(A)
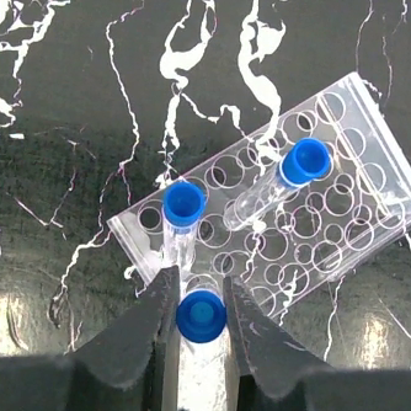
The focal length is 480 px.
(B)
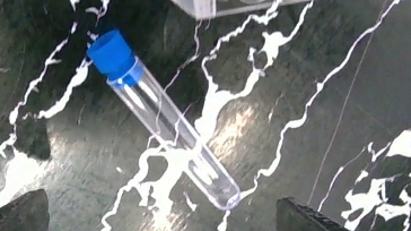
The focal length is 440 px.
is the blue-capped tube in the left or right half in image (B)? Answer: left
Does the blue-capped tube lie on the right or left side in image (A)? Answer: right
